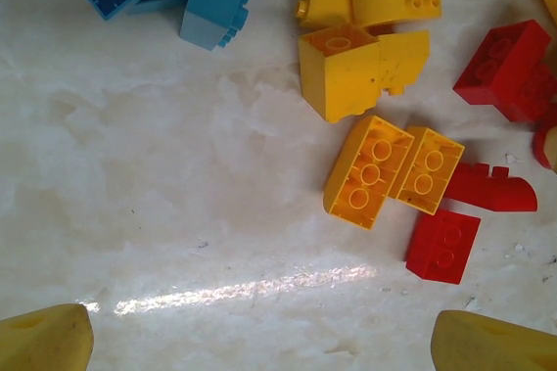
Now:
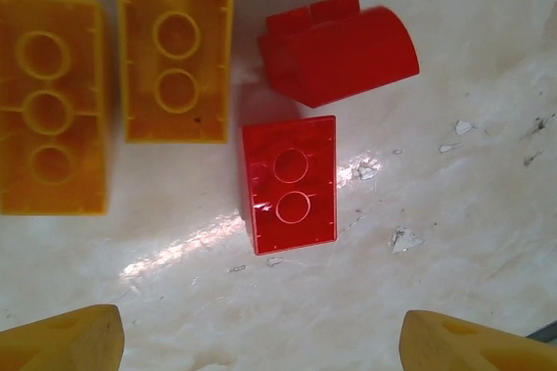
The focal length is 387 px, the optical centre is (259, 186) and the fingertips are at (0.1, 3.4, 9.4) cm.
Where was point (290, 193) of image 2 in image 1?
[447, 251]
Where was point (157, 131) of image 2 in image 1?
[409, 199]
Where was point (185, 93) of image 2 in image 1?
[426, 185]
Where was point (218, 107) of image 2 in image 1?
[437, 197]
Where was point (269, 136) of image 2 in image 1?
[449, 219]
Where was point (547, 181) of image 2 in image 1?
[552, 295]
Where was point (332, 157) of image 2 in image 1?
[471, 239]
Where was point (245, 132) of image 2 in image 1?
[440, 213]
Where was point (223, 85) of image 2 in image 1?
[443, 188]
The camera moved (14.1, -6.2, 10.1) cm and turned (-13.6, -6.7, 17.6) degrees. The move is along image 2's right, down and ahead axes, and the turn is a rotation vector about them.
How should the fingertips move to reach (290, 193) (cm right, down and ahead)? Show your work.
In image 1: (447, 251)
Lens distortion: small
Corrected for the turn = (447, 251) rotated by (13.6, 6.7, -17.6) degrees = (505, 89)
Disparity in x = 505 - 290 = 215 px
Pixels from centre = 505 - 259 = 246 px
Depth = (focal length · move right - pixels from centre · move ahead) / disparity = (387 · 14.1 - 246 · 10.1) / 215 = (5456.7 - 2484.6) / 215 = 2972.1 / 215 = 13.8 cm
Right of the camera = (x - centre x) · depth / focal length = (290 - 259) · 13.8 / 387 = 1.1 cm
Down from the camera = (y - centre y) · depth / focal length = (193 - 186) · 13.8 / 387 = 0.2 cm
Offset = (right, down, depth) - fingertips = (1.1, 0.2, 13.8) - (0.1, 3.4, 9.4) = (1.0, -3.2, 4.4) cm
Between the fingers? no
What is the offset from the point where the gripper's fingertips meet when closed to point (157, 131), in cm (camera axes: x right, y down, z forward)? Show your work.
In image 1: (409, 199)
Lens distortion: small
Corrected for the turn = (409, 199) rotated by (13.6, 6.7, -17.6) degrees = (452, 47)
Disparity in x = 452 - 157 = 295 px
Pixels from centre = 452 - 259 = 193 px
Depth = (focal length · move right - pixels from centre · move ahead) / disparity = (387 · 14.1 - 193 · 10.1) / 295 = (5456.7 - 1949.3) / 295 = 3507.4 / 295 = 11.9 cm
Right of the camera = (x - centre x) · depth / focal length = (157 - 259) · 11.9 / 387 = -3.1 cm
Down from the camera = (y - centre y) · depth / focal length = (131 - 186) · 11.9 / 387 = -1.7 cm
Offset = (right, down, depth) - fingertips = (-3.1, -1.7, 11.9) - (0.1, 3.4, 9.4) = (-3.2, -5.1, 2.5) cm
Between the fingers? no
